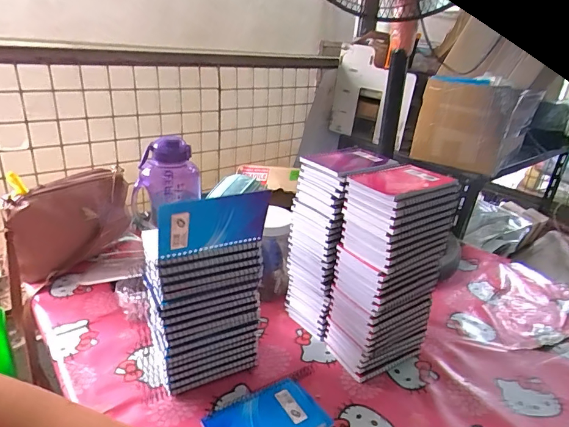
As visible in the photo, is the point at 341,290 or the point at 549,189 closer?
the point at 341,290

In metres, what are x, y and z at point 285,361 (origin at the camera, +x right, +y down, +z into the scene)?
(0.001, 0.227, 0.603)

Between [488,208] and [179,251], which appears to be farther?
[488,208]

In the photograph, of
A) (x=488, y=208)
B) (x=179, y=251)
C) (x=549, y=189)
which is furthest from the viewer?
(x=549, y=189)

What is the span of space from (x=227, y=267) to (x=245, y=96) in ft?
2.325

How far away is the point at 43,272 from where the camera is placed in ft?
2.392

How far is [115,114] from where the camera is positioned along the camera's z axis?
86.7cm

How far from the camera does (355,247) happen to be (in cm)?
54.6

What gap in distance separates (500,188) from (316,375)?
1541mm

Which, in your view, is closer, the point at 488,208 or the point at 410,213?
the point at 410,213

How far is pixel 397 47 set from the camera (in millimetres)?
822

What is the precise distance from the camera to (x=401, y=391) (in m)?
0.561

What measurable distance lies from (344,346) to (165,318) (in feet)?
0.905

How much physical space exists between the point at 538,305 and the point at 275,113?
2.691 ft

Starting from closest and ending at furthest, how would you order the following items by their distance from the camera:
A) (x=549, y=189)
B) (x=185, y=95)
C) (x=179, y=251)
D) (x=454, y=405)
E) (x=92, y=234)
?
(x=179, y=251)
(x=454, y=405)
(x=92, y=234)
(x=185, y=95)
(x=549, y=189)

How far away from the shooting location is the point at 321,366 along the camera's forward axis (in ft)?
1.954

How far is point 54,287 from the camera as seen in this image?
2.348ft

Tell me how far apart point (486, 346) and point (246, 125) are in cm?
80.6

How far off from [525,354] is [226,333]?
491 millimetres

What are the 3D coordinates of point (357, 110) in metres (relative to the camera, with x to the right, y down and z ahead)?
(0.229, -0.323, 1.235)

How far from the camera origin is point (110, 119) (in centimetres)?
86.4

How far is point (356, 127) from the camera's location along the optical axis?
1337mm

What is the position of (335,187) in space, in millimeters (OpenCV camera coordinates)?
(71, -36, 549)
